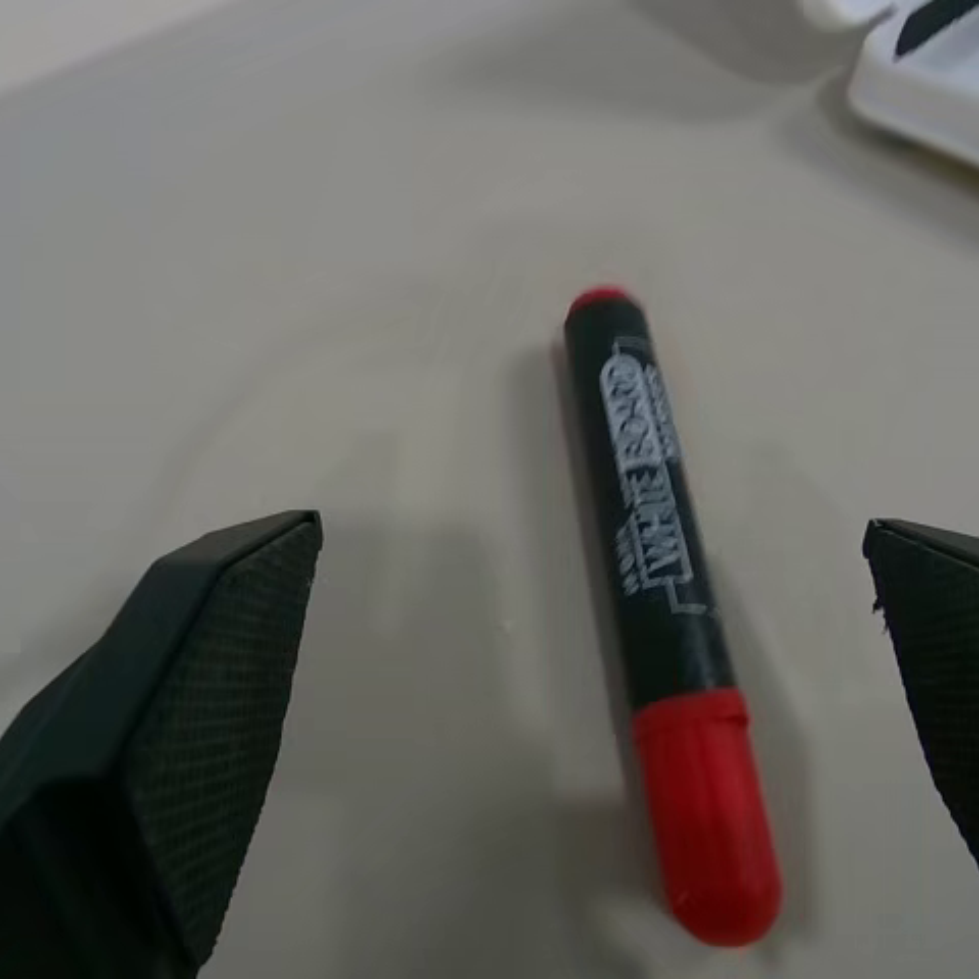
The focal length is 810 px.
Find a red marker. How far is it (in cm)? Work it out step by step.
Pixel: (690, 708)
Endpoints: (619, 627), (717, 608)
Span in pixels = √((717 − 619)² + (627 − 608)²) = 100 px
Physical span ≈ 1.6 cm
Depth = focal length × physical span / span in pixels = 810 × 1.6 / 100 = 13.0 cm
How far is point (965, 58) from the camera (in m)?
0.219
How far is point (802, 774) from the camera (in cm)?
12.7
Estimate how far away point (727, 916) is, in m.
0.106
